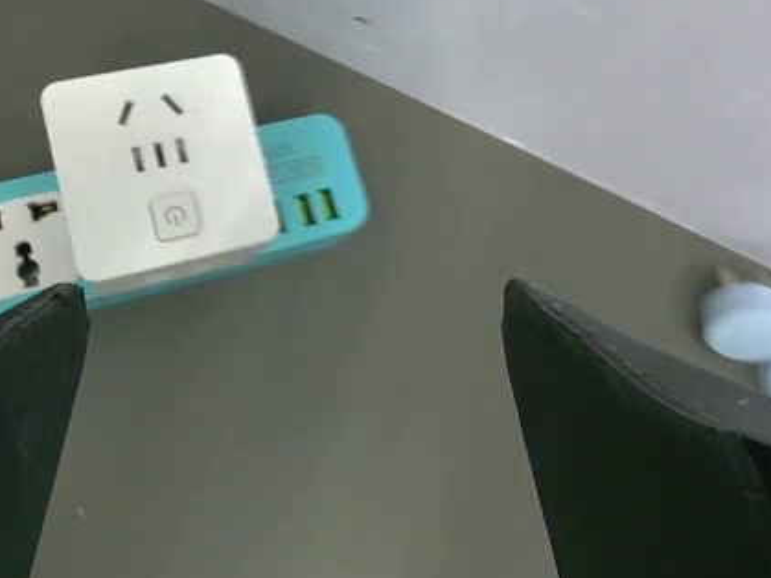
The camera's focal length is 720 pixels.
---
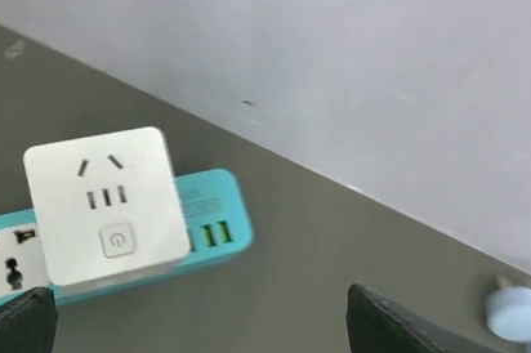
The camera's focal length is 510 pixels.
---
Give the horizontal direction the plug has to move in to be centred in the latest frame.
right
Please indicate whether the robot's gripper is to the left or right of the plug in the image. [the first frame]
right
